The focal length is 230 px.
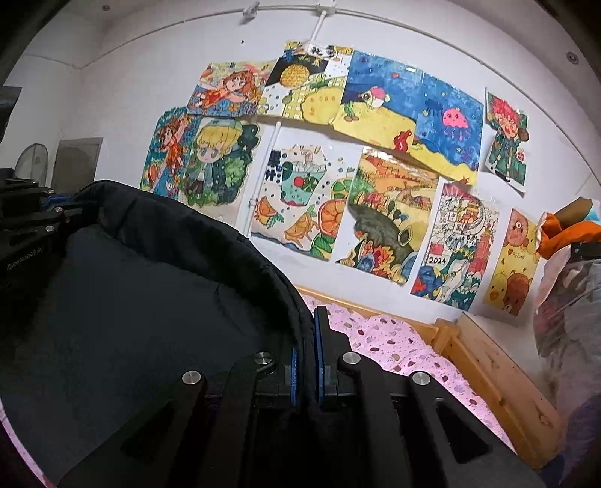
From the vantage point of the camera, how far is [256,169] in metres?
0.681

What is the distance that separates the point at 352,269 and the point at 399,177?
31.5cm

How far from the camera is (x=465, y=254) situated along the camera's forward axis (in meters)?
0.620

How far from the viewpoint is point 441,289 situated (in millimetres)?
652

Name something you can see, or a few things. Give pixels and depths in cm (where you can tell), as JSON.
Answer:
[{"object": "pink bedsheet", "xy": [406, 349], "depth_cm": 43.2}, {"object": "white wall", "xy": [132, 68]}]

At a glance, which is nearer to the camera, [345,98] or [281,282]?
[281,282]

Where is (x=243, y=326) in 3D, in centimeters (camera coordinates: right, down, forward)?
(-3.7, 4.6, 13.8)

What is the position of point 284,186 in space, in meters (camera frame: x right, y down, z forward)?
(-0.053, -0.205, 0.678)

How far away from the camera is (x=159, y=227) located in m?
0.161

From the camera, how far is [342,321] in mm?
501

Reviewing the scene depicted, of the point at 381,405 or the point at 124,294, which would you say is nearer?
the point at 381,405

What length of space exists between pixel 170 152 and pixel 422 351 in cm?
101.2

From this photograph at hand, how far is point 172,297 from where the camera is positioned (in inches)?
5.45

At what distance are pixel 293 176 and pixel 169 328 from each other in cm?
61.9

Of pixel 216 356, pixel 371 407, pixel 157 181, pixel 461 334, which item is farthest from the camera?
pixel 157 181

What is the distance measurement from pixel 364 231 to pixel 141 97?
1.155 m

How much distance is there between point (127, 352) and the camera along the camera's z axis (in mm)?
90

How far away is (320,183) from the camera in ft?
2.167
